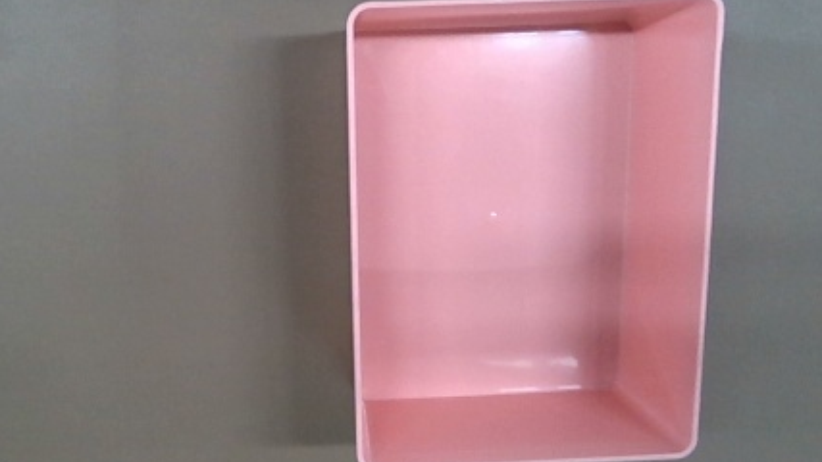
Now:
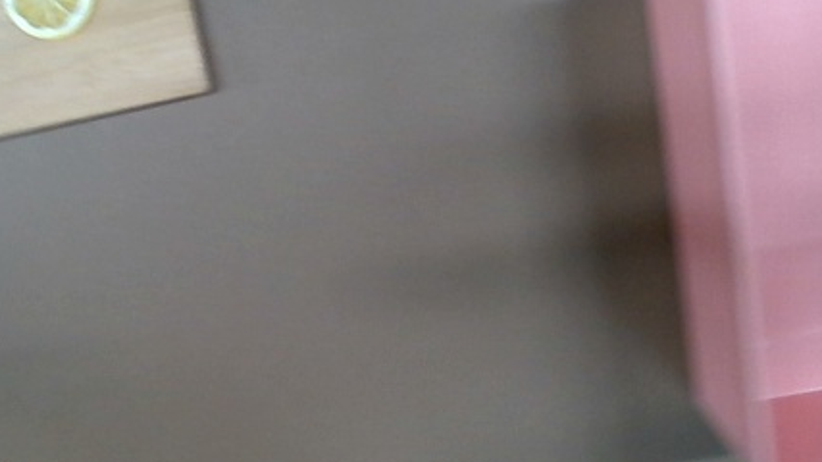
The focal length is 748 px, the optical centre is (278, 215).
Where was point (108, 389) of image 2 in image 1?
out of view
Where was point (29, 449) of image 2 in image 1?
out of view
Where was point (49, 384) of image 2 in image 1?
out of view
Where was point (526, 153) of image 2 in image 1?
[236, 161]
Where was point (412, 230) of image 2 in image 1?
[134, 210]
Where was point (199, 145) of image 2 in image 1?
out of view
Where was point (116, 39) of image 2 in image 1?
out of view
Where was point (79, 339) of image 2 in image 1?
out of view
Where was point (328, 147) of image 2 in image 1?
[71, 125]
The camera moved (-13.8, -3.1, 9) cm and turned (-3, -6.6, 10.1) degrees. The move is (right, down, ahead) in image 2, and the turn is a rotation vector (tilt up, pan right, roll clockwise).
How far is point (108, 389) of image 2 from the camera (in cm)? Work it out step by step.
In image 1: out of view, so can't triangulate
Estimated depth ≈ 54.7 cm
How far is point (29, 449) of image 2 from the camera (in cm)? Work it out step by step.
In image 1: out of view, so can't triangulate
Estimated depth ≈ 56.2 cm
